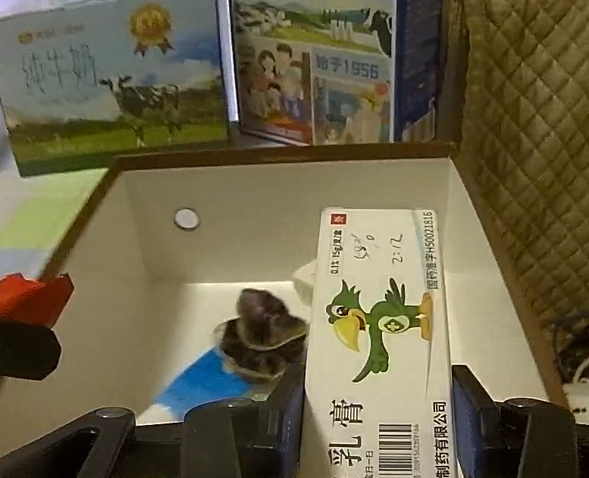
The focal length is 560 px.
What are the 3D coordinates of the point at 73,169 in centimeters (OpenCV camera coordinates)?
(-26.8, -8.3, 64.7)

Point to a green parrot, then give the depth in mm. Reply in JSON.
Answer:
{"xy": [380, 363], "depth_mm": 134}

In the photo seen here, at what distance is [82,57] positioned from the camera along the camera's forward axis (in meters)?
0.573

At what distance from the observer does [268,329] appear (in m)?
0.357

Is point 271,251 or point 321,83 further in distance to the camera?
point 321,83

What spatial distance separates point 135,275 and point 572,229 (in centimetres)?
55.6

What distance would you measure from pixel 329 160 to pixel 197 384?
17.4 cm

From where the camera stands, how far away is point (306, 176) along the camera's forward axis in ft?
1.306

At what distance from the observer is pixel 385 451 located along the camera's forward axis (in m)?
0.119

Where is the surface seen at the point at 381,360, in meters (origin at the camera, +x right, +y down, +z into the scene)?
(0.021, 0.029, 0.134)

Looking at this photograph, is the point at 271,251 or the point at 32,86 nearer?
the point at 271,251

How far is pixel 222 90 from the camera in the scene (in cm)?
60.7

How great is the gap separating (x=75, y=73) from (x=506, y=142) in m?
0.506

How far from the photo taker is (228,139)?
64.4cm

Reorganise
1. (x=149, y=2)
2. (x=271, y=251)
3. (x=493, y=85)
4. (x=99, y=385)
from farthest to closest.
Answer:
(x=493, y=85) > (x=149, y=2) > (x=271, y=251) > (x=99, y=385)

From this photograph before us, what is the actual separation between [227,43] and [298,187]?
297mm

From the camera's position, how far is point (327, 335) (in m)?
0.140

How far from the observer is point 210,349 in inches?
14.96
